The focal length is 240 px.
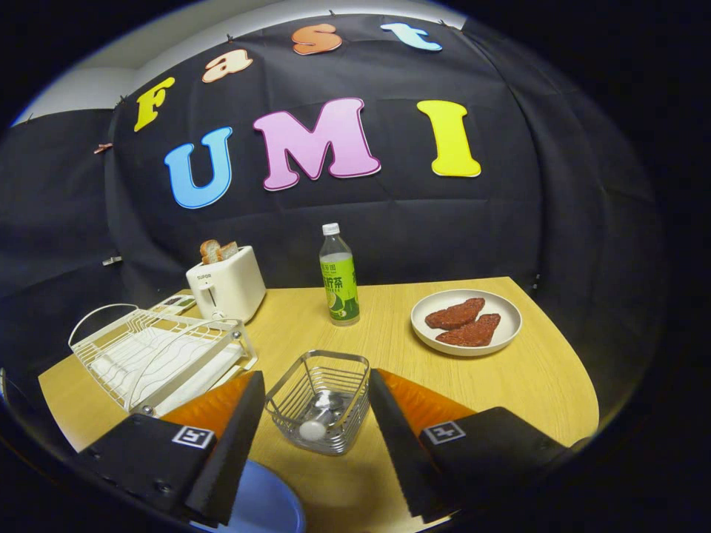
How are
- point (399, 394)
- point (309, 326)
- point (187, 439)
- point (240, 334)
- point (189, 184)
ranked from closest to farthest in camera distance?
point (187, 439) < point (399, 394) < point (240, 334) < point (309, 326) < point (189, 184)

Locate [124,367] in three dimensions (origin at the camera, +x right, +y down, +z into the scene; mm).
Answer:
(-464, 239, 279)

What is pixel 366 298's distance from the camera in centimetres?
53.3

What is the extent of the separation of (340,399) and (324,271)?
9.60 inches

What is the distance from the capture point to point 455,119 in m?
0.538

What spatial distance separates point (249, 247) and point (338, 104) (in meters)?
0.539

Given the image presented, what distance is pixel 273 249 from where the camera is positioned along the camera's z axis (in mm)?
709

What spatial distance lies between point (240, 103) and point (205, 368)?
0.862 m

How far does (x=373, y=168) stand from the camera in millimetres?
608

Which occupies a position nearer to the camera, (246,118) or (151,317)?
(151,317)

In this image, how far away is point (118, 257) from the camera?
696mm

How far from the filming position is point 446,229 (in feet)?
2.126

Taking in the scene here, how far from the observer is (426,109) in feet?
1.756

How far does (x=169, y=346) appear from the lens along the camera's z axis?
371 millimetres

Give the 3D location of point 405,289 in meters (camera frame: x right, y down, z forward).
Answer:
(0.118, 0.059, 0.558)

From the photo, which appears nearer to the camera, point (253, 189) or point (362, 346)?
point (362, 346)

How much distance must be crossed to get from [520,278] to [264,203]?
0.868 m
